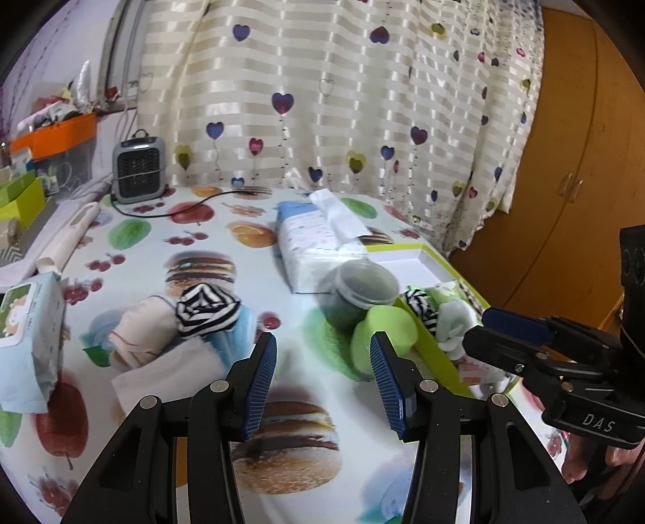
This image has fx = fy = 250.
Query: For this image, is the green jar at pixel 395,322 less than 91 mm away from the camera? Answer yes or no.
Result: No
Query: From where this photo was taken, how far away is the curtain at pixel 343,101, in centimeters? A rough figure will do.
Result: That's 57 cm.
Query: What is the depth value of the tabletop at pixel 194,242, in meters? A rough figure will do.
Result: About 0.34 m from the camera.
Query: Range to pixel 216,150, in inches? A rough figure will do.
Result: Its depth is about 21 in.
